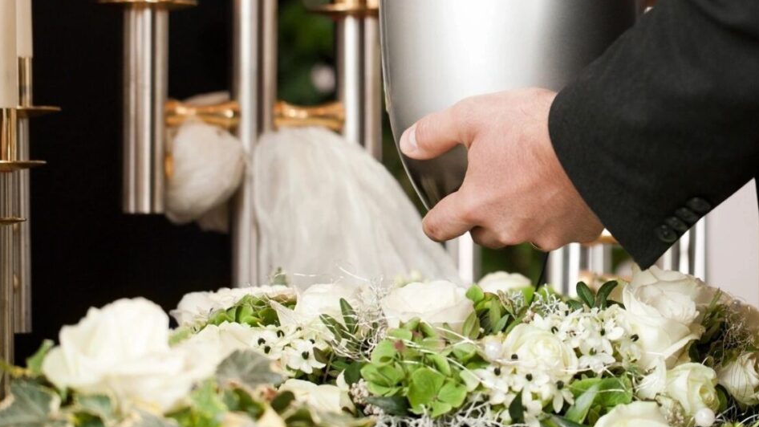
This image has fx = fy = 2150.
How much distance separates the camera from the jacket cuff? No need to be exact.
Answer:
1.4 meters
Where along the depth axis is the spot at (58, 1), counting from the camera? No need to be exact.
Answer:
2.6 meters
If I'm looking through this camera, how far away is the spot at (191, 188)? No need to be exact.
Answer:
2.0 meters
